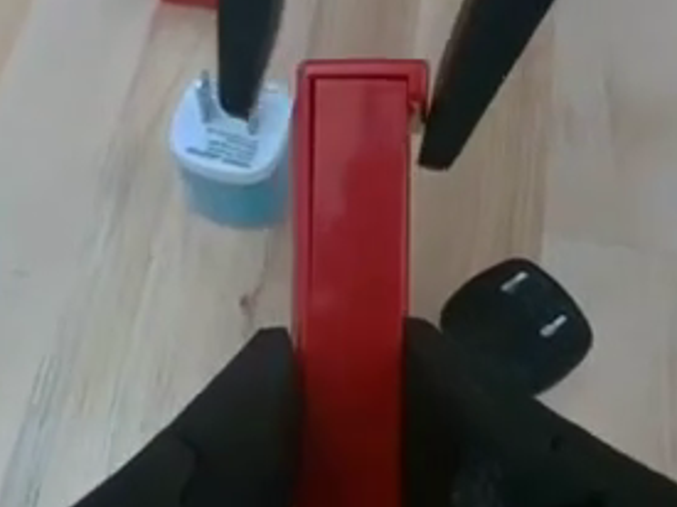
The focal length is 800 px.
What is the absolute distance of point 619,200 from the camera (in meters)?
0.238

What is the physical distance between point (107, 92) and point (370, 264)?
0.179 m

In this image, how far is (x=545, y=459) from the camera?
7.0 centimetres

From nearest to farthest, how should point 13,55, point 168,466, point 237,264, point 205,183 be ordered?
point 168,466, point 205,183, point 237,264, point 13,55

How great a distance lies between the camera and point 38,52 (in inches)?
10.03

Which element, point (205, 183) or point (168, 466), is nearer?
point (168, 466)

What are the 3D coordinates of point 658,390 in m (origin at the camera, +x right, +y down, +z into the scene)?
(0.083, 0.035, 0.217)

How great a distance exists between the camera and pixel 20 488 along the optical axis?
0.668 ft

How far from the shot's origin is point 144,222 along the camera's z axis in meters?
0.233

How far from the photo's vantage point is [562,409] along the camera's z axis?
0.703ft

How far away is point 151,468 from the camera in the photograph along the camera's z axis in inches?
2.61

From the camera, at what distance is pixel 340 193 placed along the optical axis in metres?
0.098

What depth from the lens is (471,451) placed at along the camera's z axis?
0.239 feet

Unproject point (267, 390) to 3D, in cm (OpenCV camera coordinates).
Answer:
(-0.8, 1.4, 8.3)

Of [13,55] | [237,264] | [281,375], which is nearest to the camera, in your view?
[281,375]

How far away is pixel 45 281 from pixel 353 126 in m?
0.156

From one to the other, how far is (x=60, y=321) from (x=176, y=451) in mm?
164

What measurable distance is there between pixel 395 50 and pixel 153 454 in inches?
8.20

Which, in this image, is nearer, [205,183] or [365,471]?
[365,471]

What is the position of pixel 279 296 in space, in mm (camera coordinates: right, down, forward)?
(-17, 12, 225)

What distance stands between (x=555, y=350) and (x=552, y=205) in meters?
0.067

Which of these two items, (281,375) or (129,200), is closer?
(281,375)

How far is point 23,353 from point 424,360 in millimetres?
158
